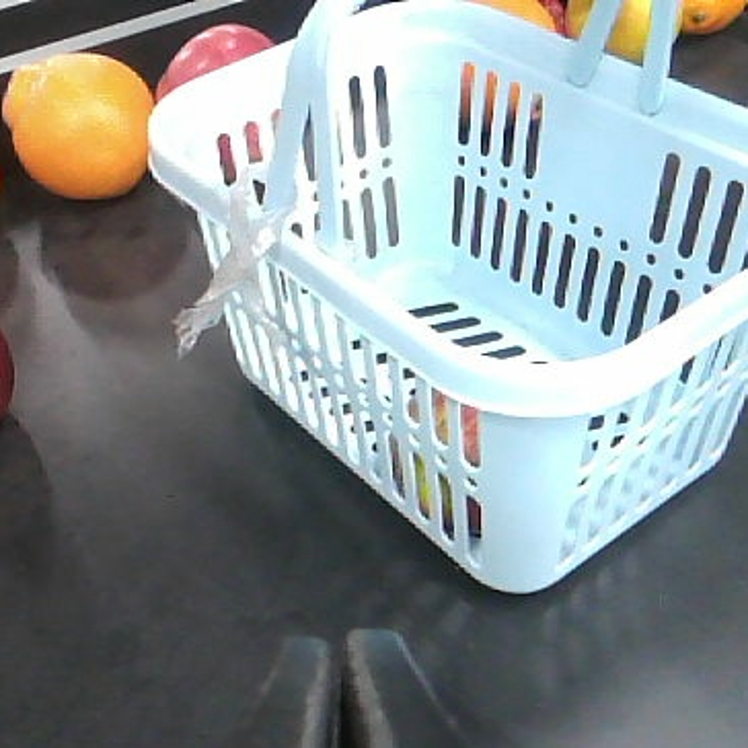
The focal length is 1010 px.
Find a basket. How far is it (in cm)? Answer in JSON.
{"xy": [508, 255], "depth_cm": 56.1}
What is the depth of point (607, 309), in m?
0.54
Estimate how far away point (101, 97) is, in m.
0.65
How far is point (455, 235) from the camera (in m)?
0.59
